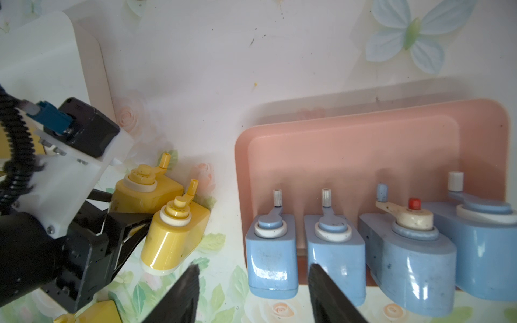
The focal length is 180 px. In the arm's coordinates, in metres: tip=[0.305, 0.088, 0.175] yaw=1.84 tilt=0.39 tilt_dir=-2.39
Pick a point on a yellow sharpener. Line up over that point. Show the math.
Yellow sharpener: pixel (178, 223)
Where the gripper would land: (275, 196)
Error right in the picture ≈ -0.106 m
Error up in the picture ≈ -0.022 m
Picture right, in the arm's axes = (cos(yaw), sin(yaw)) = (cos(1.84), sin(1.84)) = (-0.266, 0.964)
Picture up, in the arm's axes = (-sin(yaw), cos(yaw)) = (-0.964, -0.266)
Move = error right * picture right + error up * picture up = -0.106 * (-0.266, 0.964) + (-0.022) * (-0.964, -0.266) = (0.049, -0.096) m
Goal = tip + move = (0.305, 0.088) + (0.049, -0.096) = (0.354, -0.008) m
Distance to move = sqrt(0.049^2 + (-0.096)^2) = 0.108 m
Already lined up (within 0.02 m)? 0.108 >= 0.02, so no
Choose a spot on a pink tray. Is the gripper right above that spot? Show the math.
Pink tray: pixel (401, 148)
Where the gripper would land: (275, 196)
Error right in the picture ≈ 0.150 m
Error up in the picture ≈ 0.060 m
Picture right, in the arm's axes = (cos(yaw), sin(yaw)) = (cos(1.84), sin(1.84)) = (-0.266, 0.964)
Picture up, in the arm's axes = (-sin(yaw), cos(yaw)) = (-0.964, -0.266)
Move = error right * picture right + error up * picture up = 0.150 * (-0.266, 0.964) + 0.060 * (-0.964, -0.266) = (-0.098, 0.129) m
Goal = tip + move = (0.305, 0.088) + (-0.098, 0.129) = (0.207, 0.217) m
Distance to move = sqrt((-0.098)^2 + 0.129^2) = 0.162 m
Lined up (within 0.02 m)? 0.162 >= 0.02, so no
